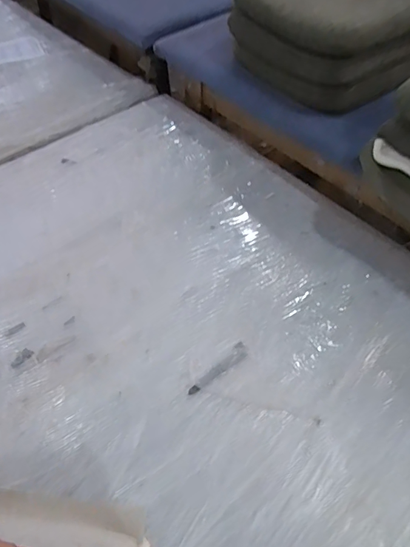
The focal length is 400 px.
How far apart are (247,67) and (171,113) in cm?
27.7

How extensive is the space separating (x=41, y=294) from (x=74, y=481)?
44.2 cm

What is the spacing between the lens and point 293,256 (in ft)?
3.288

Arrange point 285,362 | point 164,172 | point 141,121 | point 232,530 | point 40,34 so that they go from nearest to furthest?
point 232,530
point 285,362
point 164,172
point 141,121
point 40,34

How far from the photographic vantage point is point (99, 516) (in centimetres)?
60.3

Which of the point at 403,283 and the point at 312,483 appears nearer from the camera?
the point at 312,483

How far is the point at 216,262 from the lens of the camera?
98.9 cm

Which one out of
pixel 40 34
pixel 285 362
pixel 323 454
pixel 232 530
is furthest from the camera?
pixel 40 34

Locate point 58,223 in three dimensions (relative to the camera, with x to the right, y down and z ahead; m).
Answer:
(-0.389, -0.129, 1.059)

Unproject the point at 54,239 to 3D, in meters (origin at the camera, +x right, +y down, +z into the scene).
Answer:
(-0.385, -0.083, 1.017)

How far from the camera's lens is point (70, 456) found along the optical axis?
2.210 feet

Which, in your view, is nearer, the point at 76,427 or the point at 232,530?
the point at 232,530

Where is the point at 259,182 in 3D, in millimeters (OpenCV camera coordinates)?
(146, -241, 1181)

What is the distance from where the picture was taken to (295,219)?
1078mm

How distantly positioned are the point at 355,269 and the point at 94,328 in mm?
605

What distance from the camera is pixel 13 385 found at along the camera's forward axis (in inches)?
29.92

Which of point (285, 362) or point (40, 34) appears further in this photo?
point (40, 34)

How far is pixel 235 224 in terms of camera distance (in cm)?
108.4

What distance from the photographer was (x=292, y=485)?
2.157 feet

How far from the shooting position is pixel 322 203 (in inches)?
43.92

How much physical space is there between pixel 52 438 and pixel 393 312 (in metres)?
0.745

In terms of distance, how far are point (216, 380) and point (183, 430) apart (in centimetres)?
12.0

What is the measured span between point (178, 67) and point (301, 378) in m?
1.321
